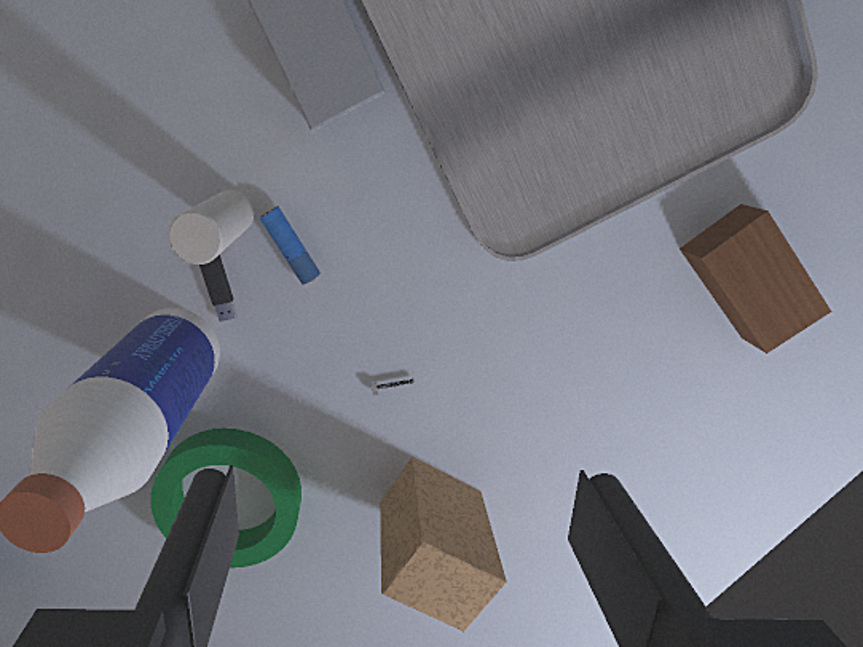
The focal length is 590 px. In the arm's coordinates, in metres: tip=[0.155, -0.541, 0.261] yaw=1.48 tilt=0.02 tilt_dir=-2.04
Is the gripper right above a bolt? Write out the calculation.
Bolt: pixel (388, 384)
Where the gripper would land: (383, 238)
Error right in the picture ≈ 0.006 m
Error up in the picture ≈ -0.100 m
Picture right, in the arm's axes = (cos(yaw), sin(yaw)) = (cos(1.48), sin(1.48)) = (0.091, 0.996)
Picture up, in the arm's axes = (-sin(yaw), cos(yaw)) = (-0.996, 0.091)
Move = error right × picture right + error up × picture up = 0.006 × (0.091, 0.996) + (-0.100) × (-0.996, 0.091) = (0.100, -0.003) m
Goal = tip + move = (0.155, -0.541) + (0.100, -0.003) = (0.255, -0.544) m
Length of the move = √(0.100² + (-0.003)²) = 0.100 m
Lined up (within 0.02 m)? 0.100 ≥ 0.02, so no
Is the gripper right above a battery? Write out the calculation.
Battery: pixel (289, 246)
Where the gripper would land: (383, 238)
Error right in the picture ≈ -0.059 m
Error up in the picture ≈ -0.002 m
Picture right, in the arm's axes = (cos(yaw), sin(yaw)) = (cos(1.48), sin(1.48)) = (0.091, 0.996)
Picture up, in the arm's axes = (-sin(yaw), cos(yaw)) = (-0.996, 0.091)
Move = error right × picture right + error up × picture up = -0.059 × (0.091, 0.996) + (-0.002) × (-0.996, 0.091) = (-0.003, -0.059) m
Goal = tip + move = (0.155, -0.541) + (-0.003, -0.059) = (0.152, -0.600) m
Length of the move = √((-0.003)² + (-0.059)²) = 0.059 m
Lined up (within 0.02 m)? 0.059 ≥ 0.02, so no
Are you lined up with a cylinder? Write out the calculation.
Cylinder: pixel (211, 227)
Where the gripper would land: (383, 238)
Error right in the picture ≈ -0.087 m
Error up in the picture ≈ 0.022 m
Picture right, in the arm's axes = (cos(yaw), sin(yaw)) = (cos(1.48), sin(1.48)) = (0.091, 0.996)
Picture up, in the arm's axes = (-sin(yaw), cos(yaw)) = (-0.996, 0.091)
Move = error right × picture right + error up × picture up = -0.087 × (0.091, 0.996) + 0.022 × (-0.996, 0.091) = (-0.030, -0.085) m
Goal = tip + move = (0.155, -0.541) + (-0.030, -0.085) = (0.125, -0.626) m
Length of the move = √((-0.030)² + (-0.085)²) = 0.090 m
Lined up (within 0.02 m)? 0.090 ≥ 0.02, so no
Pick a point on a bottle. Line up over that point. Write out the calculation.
Bottle: pixel (110, 427)
Where the gripper would land: (383, 238)
Error right in the picture ≈ -0.126 m
Error up in the picture ≈ -0.060 m
Picture right, in the arm's axes = (cos(yaw), sin(yaw)) = (cos(1.48), sin(1.48)) = (0.091, 0.996)
Picture up, in the arm's axes = (-sin(yaw), cos(yaw)) = (-0.996, 0.091)
Move = error right × picture right + error up × picture up = -0.126 × (0.091, 0.996) + (-0.060) × (-0.996, 0.091) = (0.048, -0.131) m
Goal = tip + move = (0.155, -0.541) + (0.048, -0.131) = (0.203, -0.672) m
Length of the move = √(0.048² + (-0.131)²) = 0.140 m
Lined up before the move (within 0.02 m)? 0.140 ≥ 0.02, so no
